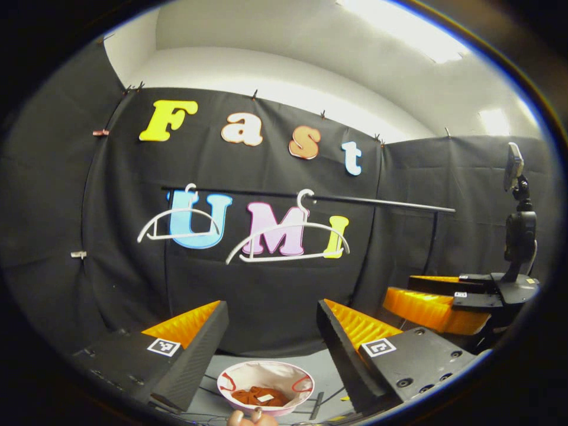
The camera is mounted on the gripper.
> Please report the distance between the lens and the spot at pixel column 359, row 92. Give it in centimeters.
150.6 centimeters
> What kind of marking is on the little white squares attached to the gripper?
They carry black-and-white printed patterns that look like square tracking markers.
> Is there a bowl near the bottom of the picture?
Yes, a bowl with a pale inside sits near the bottom, between the gripper jaws.
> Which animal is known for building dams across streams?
The beaver
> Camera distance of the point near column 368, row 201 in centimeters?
41.5 centimeters
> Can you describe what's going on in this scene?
A fisheye view shows a gripper with orange and black jaws facing a black fabric backdrop decorated with big colourful letters. Two white hangers hang from a thin rail in front of it, and a bowl with something reddish-brown inside sits below. Bright ceiling lights shine above, and more orange and black equipment stands on the right.
